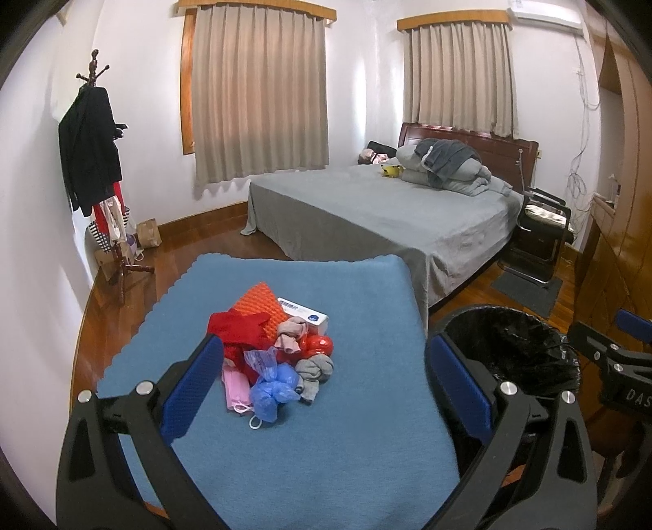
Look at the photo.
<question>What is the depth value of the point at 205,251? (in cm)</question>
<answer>About 193.4 centimeters.</answer>
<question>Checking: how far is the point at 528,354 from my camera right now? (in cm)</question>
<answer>40.0 centimeters from the camera.</answer>
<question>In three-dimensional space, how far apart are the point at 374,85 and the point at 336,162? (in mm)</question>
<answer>1359 millimeters</answer>
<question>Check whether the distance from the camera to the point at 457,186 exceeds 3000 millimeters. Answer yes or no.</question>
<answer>no</answer>
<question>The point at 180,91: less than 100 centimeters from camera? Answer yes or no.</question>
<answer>no</answer>
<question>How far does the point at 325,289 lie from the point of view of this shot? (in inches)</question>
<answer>The camera is 22.2 inches from the point at 325,289.</answer>
